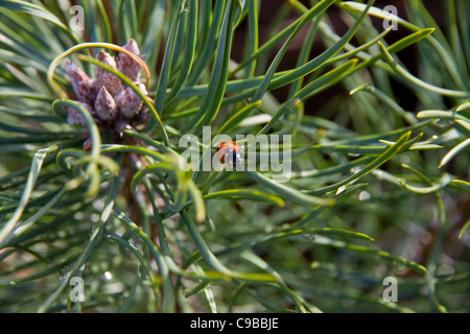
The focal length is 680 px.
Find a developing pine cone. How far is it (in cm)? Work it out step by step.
Position in the image: (108, 91)
Endpoints: (84, 124), (137, 45)
Apparent span = sqrt((137 - 84)^2 + (124 - 45)^2) = 95 px
Real span ≈ 2.1 cm
Distance from the camera = focal length * real span / apparent span = 680 * 2.1 / 95 = 15.0 cm
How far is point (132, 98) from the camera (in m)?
0.146
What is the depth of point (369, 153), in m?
0.145
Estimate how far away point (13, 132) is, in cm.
15.8
